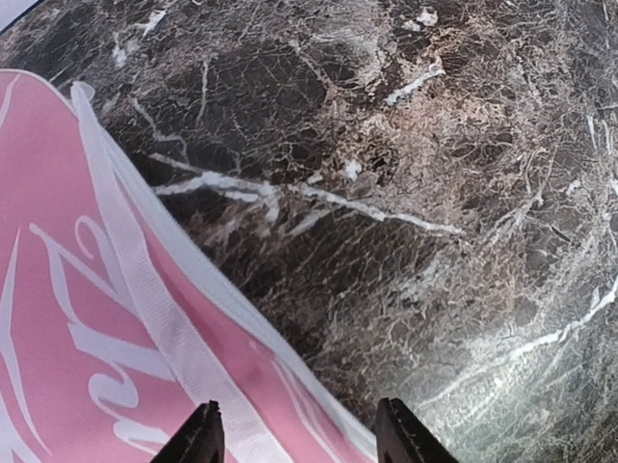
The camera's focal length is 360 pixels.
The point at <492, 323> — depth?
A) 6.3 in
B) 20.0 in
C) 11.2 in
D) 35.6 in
A
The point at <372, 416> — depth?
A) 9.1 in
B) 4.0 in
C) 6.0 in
C
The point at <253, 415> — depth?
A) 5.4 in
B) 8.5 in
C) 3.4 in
A
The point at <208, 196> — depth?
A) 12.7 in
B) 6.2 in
B
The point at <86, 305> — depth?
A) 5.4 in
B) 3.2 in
A
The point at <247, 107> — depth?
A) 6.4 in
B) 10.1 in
A
